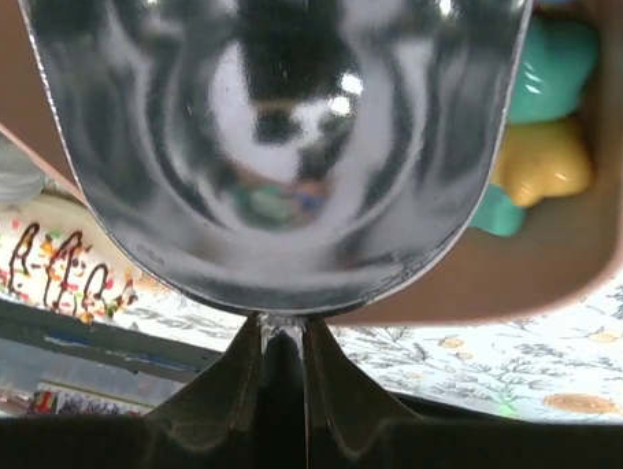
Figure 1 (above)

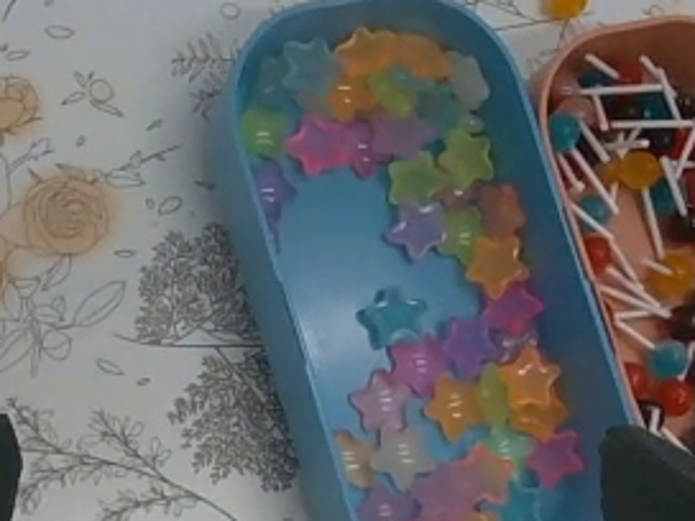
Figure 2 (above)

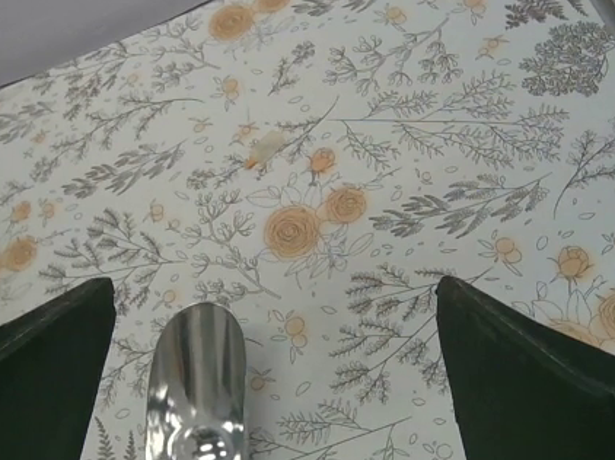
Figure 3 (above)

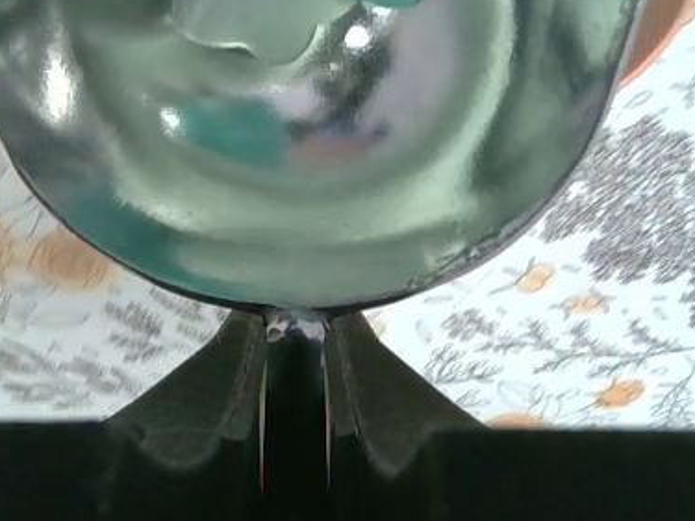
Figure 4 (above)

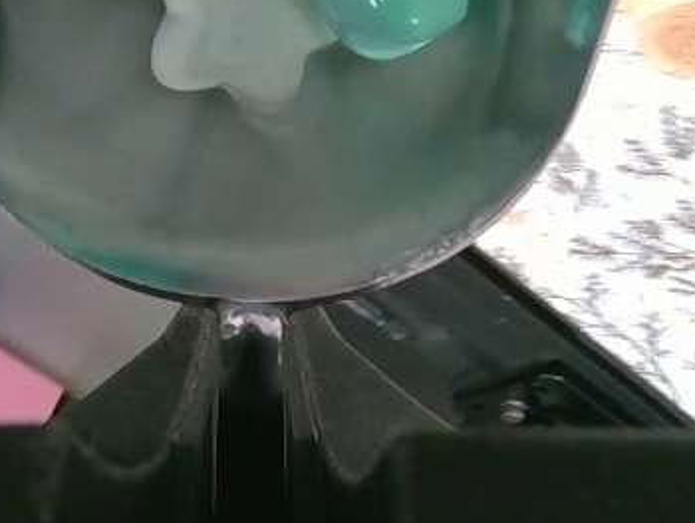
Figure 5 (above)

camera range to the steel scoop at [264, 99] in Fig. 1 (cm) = 8.5
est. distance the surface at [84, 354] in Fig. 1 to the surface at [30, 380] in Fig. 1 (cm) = 29.5
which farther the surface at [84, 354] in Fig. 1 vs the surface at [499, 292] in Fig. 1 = surface at [84, 354] in Fig. 1
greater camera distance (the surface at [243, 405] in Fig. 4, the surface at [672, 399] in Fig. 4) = surface at [672, 399] in Fig. 4
